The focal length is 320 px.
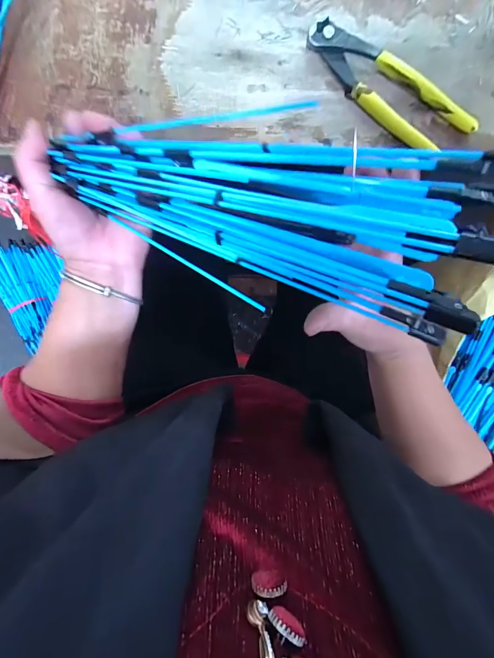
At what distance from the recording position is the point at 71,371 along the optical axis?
9.26 inches

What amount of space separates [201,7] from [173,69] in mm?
63

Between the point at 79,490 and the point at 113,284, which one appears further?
the point at 113,284

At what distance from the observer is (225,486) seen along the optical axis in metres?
0.174

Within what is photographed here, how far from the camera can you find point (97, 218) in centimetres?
22.9

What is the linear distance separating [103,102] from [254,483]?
0.329m

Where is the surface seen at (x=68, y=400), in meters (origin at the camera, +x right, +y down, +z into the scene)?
(-0.133, 0.053, 0.237)

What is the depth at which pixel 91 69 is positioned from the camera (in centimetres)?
28.0

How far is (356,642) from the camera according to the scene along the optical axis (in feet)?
0.387

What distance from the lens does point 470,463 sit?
0.852 feet

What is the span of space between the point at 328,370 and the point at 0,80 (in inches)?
18.41

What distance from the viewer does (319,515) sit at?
16.6 centimetres

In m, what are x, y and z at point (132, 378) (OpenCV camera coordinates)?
(-0.155, 0.067, 0.428)

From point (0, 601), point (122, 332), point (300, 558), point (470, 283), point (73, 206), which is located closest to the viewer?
point (0, 601)

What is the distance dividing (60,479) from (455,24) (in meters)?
0.484

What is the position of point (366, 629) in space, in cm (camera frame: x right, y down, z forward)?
(4.7, 11.7, 12.4)

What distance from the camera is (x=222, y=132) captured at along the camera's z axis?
28.2cm

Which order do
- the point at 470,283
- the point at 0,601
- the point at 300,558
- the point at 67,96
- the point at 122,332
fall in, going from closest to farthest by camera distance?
the point at 0,601 → the point at 300,558 → the point at 122,332 → the point at 67,96 → the point at 470,283

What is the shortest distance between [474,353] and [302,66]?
1.358 feet

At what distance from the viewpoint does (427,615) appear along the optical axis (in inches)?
4.75

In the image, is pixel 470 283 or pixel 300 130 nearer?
pixel 300 130

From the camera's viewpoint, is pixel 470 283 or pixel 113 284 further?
pixel 470 283

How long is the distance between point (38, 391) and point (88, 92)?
0.259m
